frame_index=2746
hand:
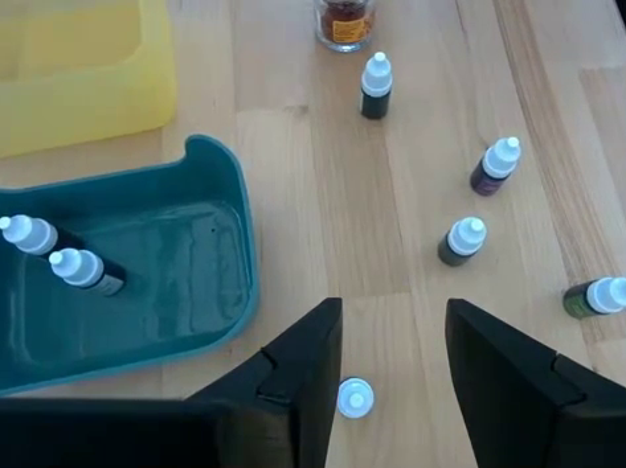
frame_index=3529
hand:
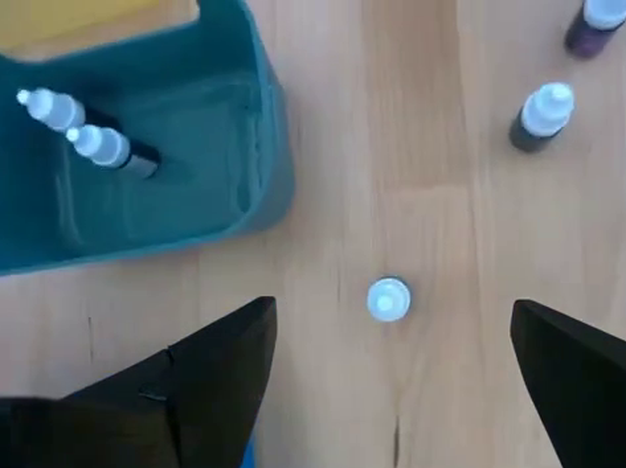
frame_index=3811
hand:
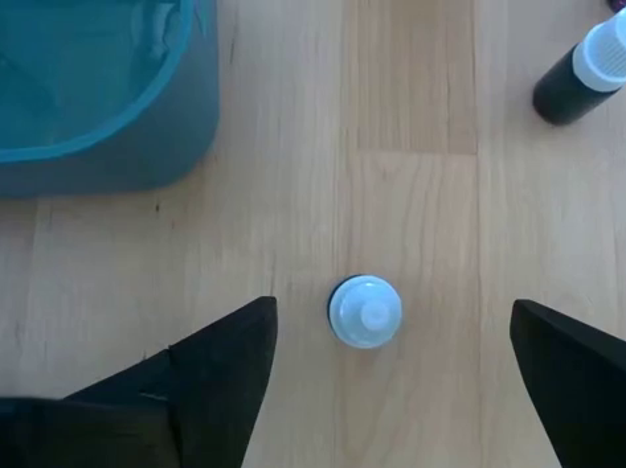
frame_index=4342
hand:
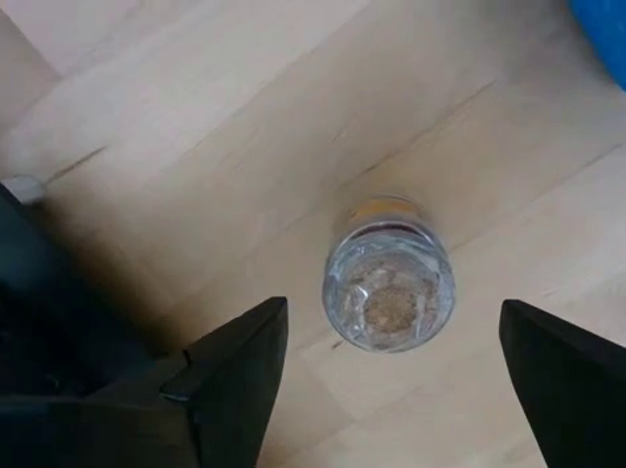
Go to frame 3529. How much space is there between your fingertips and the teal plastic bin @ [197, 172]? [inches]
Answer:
Around 6.3 inches.
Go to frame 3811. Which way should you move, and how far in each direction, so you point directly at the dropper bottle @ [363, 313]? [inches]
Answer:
Left 0.3 inches, then up 0.3 inches.
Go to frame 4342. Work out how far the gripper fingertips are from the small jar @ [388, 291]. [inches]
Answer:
Around 0.4 inches.
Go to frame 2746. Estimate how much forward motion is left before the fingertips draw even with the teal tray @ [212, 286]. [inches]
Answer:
Around 4.8 inches.
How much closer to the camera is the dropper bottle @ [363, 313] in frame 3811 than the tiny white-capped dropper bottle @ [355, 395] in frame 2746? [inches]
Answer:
3.9 inches.
